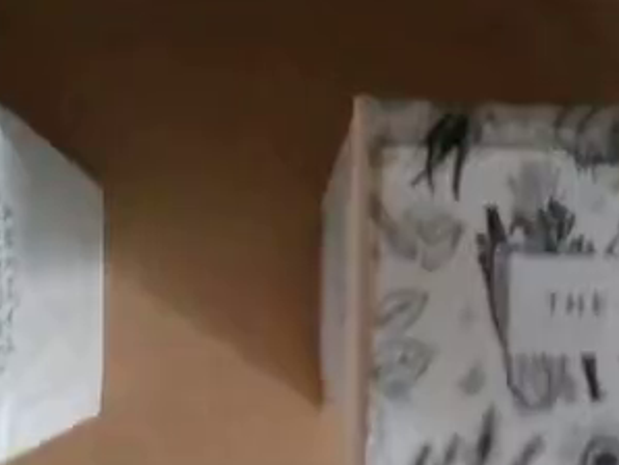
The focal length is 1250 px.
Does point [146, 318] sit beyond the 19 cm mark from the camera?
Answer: yes
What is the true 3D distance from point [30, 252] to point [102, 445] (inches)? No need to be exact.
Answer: Roughly 6 in in a straight line.
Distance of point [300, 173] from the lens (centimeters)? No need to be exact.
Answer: About 37 cm from the camera.
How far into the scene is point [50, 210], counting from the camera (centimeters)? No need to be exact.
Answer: The camera is 26 cm from point [50, 210].
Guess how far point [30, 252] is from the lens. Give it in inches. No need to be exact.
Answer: Its depth is about 9 in.
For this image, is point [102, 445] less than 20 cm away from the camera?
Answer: no
